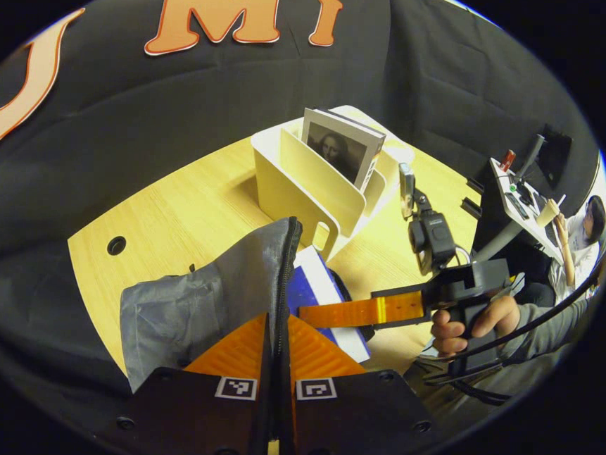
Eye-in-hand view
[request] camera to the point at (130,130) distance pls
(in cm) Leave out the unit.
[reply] 34.5
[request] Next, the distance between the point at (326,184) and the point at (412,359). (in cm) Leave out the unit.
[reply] 43.3
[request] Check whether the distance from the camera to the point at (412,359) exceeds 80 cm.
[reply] No.
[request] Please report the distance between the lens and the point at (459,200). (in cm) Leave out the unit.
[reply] 61.7
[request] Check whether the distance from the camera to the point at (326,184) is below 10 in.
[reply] No.
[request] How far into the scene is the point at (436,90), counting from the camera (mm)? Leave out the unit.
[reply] 660
